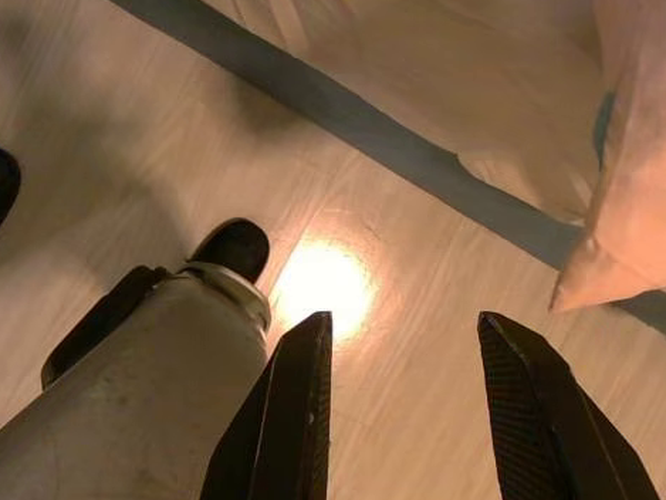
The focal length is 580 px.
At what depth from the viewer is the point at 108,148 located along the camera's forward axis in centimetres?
60.2

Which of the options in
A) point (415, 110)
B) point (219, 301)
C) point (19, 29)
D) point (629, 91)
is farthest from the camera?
point (19, 29)

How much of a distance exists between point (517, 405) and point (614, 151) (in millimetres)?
82

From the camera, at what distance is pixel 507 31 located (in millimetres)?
230

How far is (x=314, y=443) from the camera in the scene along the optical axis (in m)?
0.08

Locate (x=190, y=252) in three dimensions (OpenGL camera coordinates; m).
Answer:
(-0.149, -0.003, -0.619)

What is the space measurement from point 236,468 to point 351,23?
0.27 metres

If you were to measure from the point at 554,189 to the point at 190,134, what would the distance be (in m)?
0.39

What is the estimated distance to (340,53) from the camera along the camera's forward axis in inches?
13.40

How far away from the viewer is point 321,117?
622 mm

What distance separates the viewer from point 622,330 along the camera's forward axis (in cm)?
70.2

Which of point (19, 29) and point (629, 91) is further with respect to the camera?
point (19, 29)

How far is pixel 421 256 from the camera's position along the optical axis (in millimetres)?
671

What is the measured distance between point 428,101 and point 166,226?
36.7 cm

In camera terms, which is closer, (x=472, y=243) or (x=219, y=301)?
(x=219, y=301)

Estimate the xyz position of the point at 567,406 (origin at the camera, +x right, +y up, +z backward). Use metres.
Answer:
(0.033, -0.022, -0.078)

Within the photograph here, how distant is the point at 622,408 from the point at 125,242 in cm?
62.7

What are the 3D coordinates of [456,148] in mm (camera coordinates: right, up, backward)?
(83, 67, -383)

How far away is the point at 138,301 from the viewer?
0.784ft

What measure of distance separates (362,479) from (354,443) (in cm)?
4.6

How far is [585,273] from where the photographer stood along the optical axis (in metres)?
0.16

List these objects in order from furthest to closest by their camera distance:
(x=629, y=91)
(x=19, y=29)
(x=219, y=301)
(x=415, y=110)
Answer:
1. (x=19, y=29)
2. (x=415, y=110)
3. (x=219, y=301)
4. (x=629, y=91)
